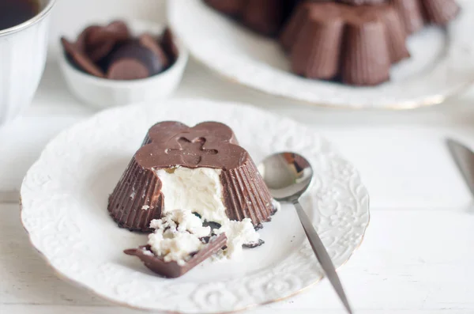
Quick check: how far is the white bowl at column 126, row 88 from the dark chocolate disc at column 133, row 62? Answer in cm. 1.7 centimetres
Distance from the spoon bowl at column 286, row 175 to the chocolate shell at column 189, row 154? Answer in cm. 5.9 centimetres
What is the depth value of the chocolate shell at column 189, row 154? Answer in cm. 42.7 centimetres
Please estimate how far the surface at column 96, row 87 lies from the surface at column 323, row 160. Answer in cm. 14.3 centimetres
